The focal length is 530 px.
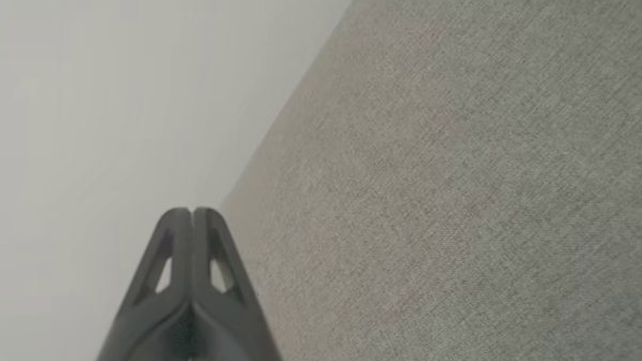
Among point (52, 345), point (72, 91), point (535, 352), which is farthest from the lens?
point (52, 345)

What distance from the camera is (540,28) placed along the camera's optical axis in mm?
229

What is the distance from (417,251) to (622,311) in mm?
82

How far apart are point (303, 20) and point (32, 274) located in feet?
1.754

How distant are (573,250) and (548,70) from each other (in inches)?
2.69

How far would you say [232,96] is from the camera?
66.3 centimetres

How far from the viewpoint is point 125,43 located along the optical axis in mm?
588

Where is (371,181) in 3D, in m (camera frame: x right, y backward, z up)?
(0.024, -0.289, 0.000)

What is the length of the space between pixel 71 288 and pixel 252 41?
46.8 cm

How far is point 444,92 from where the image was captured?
26.3cm

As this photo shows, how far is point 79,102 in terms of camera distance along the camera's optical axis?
610mm

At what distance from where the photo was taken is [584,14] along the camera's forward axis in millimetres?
215

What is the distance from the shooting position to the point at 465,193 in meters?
0.236

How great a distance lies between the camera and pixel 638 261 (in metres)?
0.178

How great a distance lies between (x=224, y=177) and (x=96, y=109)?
7.80 inches

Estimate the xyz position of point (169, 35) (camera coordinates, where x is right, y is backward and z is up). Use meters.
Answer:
(-0.176, -0.599, 0.170)

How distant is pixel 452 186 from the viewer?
0.795 ft

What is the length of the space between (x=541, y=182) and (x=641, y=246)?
0.039 meters

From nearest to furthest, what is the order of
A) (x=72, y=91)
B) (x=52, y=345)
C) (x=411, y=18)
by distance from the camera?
(x=411, y=18), (x=72, y=91), (x=52, y=345)

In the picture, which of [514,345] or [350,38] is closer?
[514,345]

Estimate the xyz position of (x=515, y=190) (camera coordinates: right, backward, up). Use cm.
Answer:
(6.9, -21.7, -0.3)

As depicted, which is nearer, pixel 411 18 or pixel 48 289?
pixel 411 18

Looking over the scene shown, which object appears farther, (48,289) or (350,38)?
(48,289)
